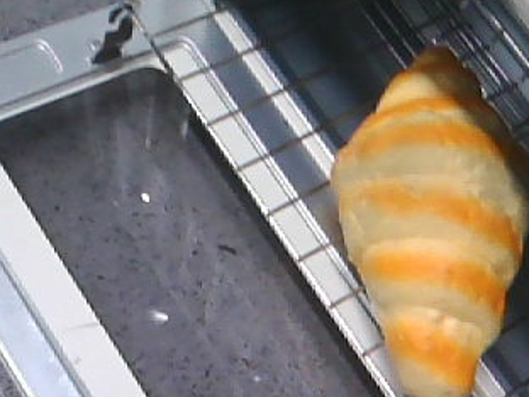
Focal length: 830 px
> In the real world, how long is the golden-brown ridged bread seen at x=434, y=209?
~110 mm
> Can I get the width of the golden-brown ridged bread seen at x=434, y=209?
~69 mm
